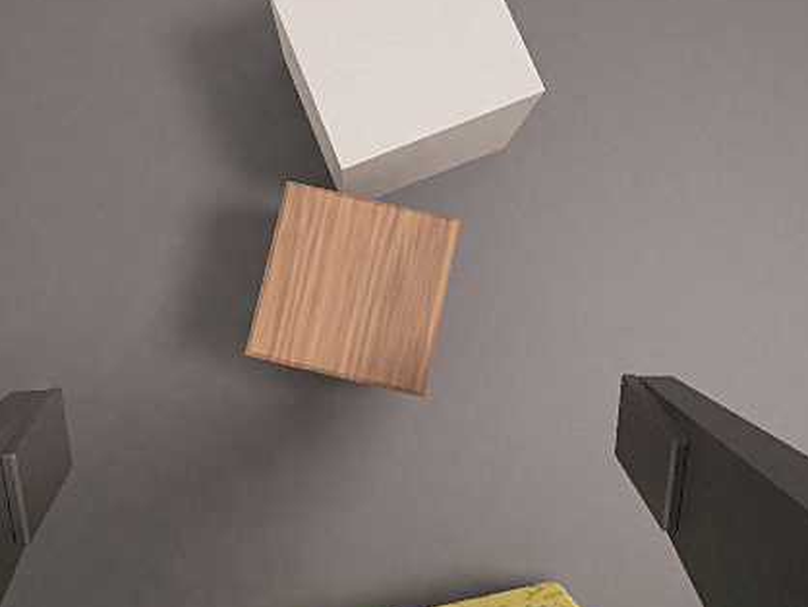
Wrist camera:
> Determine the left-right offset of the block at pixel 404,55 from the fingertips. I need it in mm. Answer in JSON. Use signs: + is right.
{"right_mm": 15}
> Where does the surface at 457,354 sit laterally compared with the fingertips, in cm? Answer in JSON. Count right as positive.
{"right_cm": 3.3}
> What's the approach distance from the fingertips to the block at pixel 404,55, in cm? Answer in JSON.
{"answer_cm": 6.2}
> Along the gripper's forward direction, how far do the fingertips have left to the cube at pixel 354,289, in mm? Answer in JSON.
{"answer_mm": 46}
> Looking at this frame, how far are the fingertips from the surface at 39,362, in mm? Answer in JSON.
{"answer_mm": 119}
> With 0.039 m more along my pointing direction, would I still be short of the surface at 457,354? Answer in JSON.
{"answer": true}
